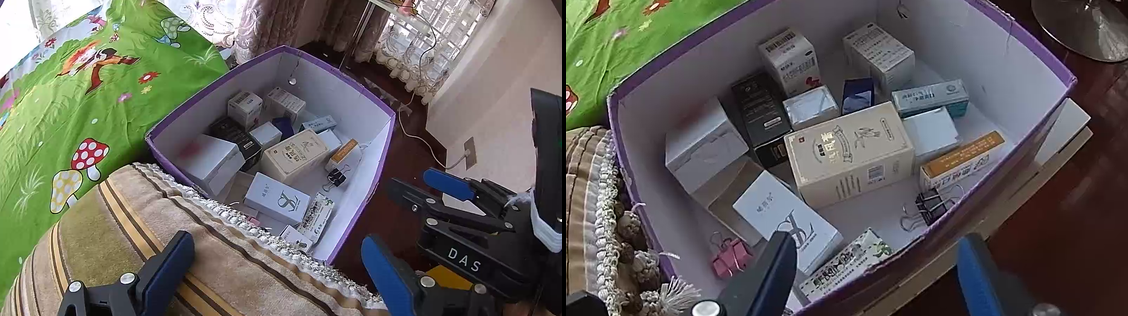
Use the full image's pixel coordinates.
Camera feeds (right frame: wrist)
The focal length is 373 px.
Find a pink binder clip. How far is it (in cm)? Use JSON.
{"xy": [731, 257], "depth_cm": 27.6}
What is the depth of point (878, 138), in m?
0.29
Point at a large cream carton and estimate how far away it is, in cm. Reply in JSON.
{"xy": [852, 153], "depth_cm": 28.8}
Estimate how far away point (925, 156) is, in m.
0.31
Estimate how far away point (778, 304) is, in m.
0.09
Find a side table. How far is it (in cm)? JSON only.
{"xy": [1084, 27], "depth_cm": 115.3}
